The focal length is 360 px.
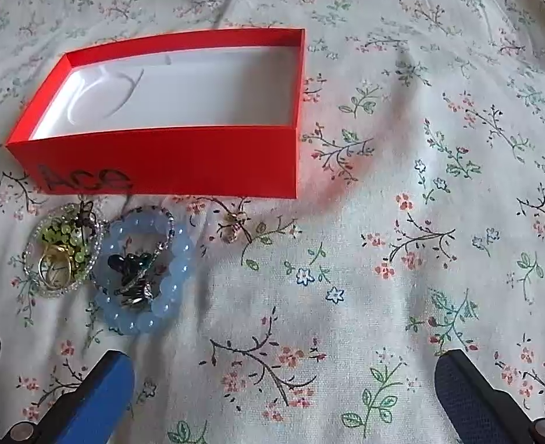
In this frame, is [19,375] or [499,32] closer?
[19,375]

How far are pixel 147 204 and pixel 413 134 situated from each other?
7.11 inches

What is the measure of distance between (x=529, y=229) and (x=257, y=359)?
19.2 cm

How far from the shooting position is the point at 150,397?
14.9 cm

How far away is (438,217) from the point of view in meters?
0.202

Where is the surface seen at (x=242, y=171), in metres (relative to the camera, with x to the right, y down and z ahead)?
(-0.016, -0.027, 0.188)

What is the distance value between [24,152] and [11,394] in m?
0.144

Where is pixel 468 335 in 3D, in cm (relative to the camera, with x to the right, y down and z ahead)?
(10.6, 6.0, 16.6)

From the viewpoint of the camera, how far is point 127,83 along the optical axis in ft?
0.737

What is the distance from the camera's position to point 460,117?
0.801 feet

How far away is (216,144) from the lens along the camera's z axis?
0.561 feet

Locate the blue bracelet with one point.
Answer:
[142,317]

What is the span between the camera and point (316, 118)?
0.794ft

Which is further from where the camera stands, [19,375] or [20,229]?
[20,229]

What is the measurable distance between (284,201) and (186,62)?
0.118 meters

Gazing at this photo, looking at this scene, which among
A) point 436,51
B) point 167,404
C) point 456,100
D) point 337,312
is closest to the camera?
point 167,404

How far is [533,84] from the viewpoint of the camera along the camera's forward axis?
0.880 feet

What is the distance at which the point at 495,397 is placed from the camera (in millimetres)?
69
